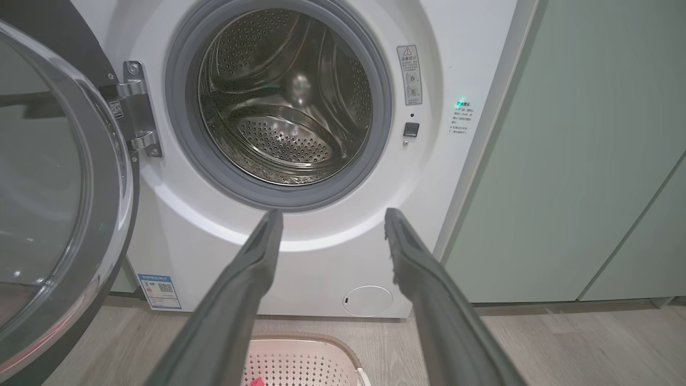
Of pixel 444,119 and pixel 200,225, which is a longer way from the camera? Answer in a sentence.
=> That would be pixel 200,225.
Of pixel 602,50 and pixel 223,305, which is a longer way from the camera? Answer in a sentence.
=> That would be pixel 602,50.
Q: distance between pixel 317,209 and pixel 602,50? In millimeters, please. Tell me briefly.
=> 502 mm
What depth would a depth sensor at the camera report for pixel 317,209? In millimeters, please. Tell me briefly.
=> Roughly 489 mm from the viewpoint.
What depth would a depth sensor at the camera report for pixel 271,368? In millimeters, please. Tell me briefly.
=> About 472 mm.
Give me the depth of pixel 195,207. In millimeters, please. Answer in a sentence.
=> That's 466 mm.
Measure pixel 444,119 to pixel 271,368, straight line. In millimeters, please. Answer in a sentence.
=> It comes to 519 mm.
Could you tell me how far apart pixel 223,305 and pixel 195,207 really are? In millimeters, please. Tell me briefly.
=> Looks like 462 mm.
